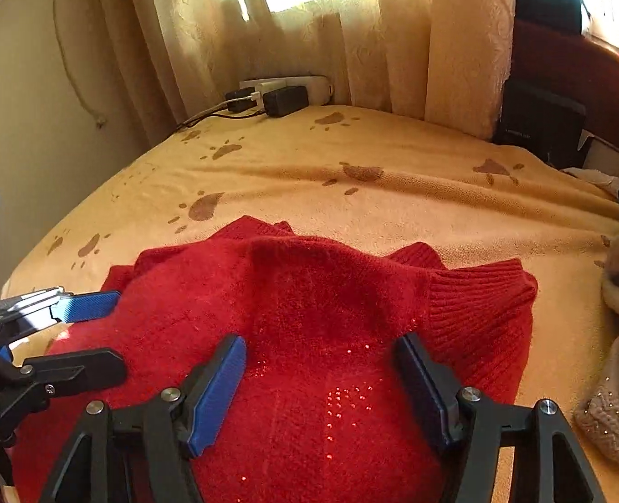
Estimate depth: pixel (x=433, y=397).
(A) 1.7cm (B) 3.5cm (C) 0.8cm (D) 7.2cm
D
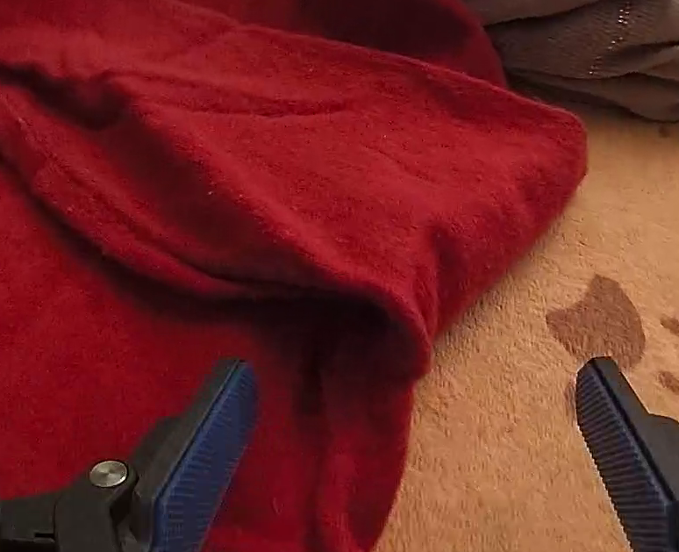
Estimate depth: pixel (x=32, y=10).
(A) 20.1cm (B) 10.4cm
A
